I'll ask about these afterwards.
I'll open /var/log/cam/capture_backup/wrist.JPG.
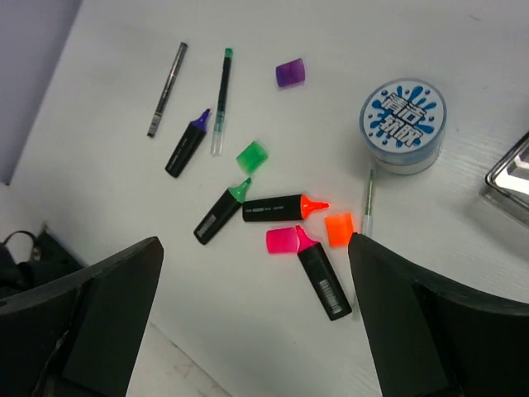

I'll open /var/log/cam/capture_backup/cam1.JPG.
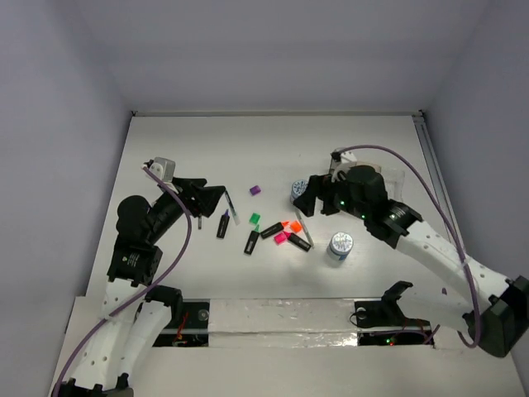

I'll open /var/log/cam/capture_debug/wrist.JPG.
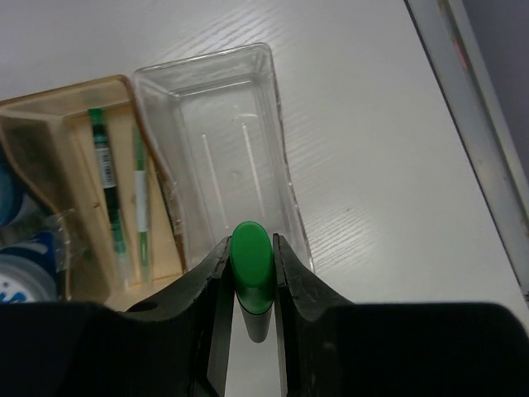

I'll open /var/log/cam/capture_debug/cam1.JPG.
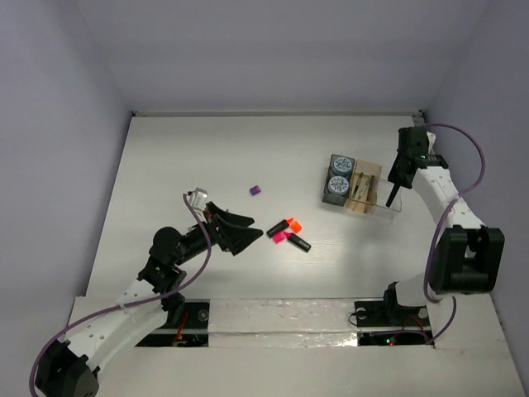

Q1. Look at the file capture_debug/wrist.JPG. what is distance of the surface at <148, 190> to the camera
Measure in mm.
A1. approximately 258 mm

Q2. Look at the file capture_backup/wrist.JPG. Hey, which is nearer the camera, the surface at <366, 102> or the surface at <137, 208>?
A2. the surface at <366, 102>

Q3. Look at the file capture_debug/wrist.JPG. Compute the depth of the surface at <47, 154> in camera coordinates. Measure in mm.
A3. approximately 220 mm

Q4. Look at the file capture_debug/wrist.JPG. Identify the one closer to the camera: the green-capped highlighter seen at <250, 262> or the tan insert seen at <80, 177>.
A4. the green-capped highlighter

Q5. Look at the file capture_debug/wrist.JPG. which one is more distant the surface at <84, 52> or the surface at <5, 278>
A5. the surface at <84, 52>

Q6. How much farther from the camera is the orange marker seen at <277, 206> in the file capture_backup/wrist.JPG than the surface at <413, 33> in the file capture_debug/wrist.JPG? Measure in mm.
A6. 91 mm

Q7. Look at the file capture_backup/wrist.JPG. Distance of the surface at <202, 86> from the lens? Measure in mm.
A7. approximately 435 mm

